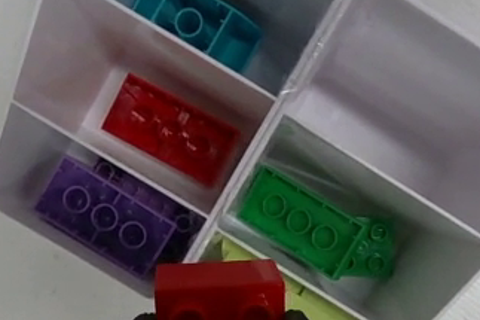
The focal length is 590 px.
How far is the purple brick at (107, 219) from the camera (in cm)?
28.1
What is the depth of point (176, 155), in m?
0.30
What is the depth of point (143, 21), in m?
0.20
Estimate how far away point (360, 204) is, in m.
0.30
